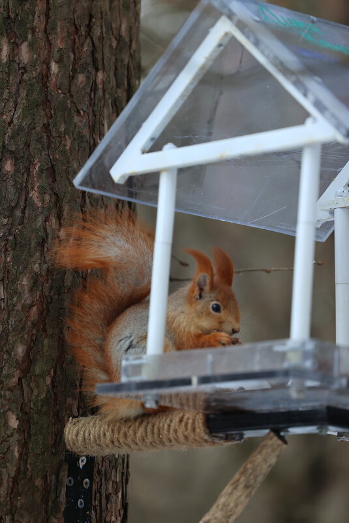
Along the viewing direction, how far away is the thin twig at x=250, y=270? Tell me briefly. That's 1275 millimetres.
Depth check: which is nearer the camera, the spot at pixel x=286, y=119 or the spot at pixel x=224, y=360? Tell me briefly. The spot at pixel x=224, y=360, I think.
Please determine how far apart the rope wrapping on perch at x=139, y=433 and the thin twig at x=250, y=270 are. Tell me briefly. Roughly 327 millimetres in a straight line.
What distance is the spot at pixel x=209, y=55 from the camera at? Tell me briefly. The depth is 923 millimetres.
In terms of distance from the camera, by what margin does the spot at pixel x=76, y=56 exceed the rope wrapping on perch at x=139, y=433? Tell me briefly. Close to 171 millimetres.
